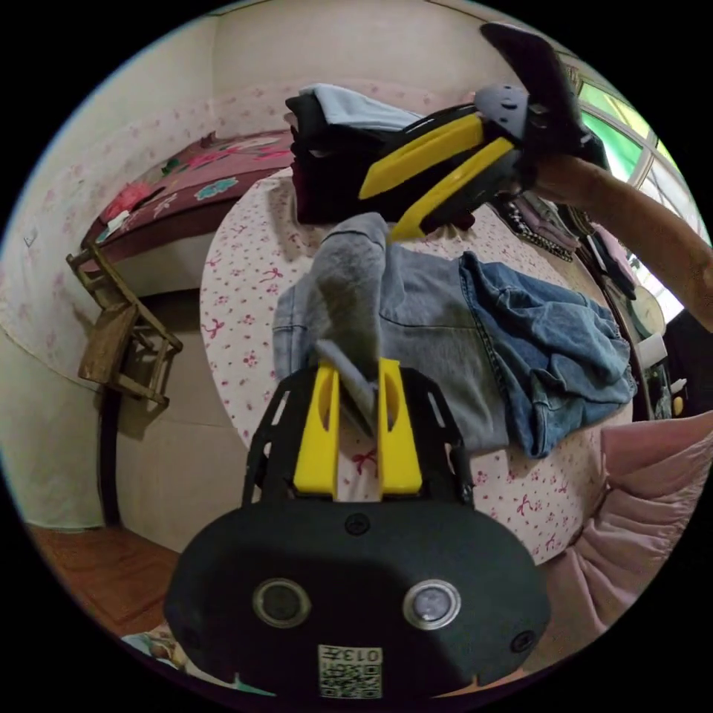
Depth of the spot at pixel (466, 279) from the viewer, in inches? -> Depth: 12.2in.
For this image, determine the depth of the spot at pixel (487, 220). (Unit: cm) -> The spot at pixel (487, 220) sits about 48.5cm away.
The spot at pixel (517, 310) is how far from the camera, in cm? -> Its depth is about 28.9cm.
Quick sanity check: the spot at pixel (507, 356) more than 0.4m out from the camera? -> no
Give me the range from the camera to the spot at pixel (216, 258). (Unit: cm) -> I'd estimate 29.6cm.
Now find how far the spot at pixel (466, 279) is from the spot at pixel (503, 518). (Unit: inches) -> Around 14.5in.
